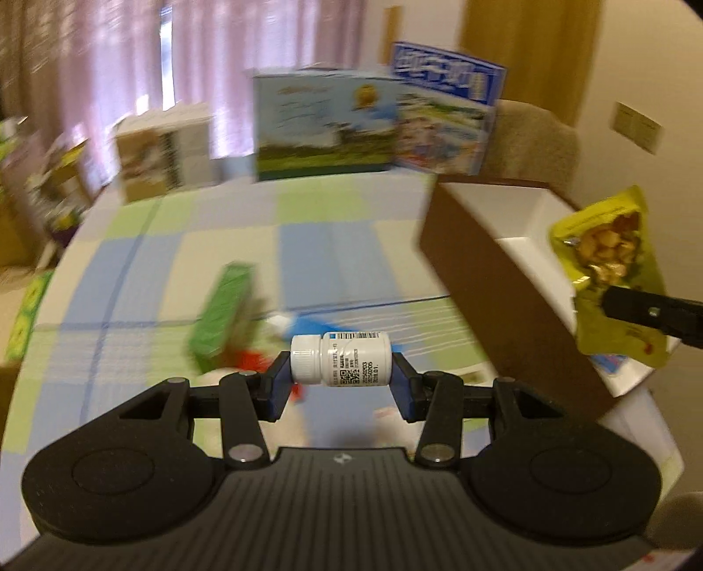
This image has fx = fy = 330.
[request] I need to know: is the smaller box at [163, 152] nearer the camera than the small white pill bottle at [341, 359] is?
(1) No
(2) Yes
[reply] (1) No
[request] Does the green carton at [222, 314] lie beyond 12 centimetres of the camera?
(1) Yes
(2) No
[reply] (1) Yes
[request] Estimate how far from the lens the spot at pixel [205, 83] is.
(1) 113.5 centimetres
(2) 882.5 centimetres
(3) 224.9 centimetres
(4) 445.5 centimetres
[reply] (1) 113.5 centimetres
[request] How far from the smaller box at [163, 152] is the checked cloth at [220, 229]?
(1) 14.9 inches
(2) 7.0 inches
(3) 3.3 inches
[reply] (2) 7.0 inches
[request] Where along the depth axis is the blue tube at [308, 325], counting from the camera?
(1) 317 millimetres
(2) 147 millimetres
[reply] (1) 317 millimetres
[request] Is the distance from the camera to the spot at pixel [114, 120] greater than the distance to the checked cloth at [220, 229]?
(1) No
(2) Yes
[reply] (2) Yes
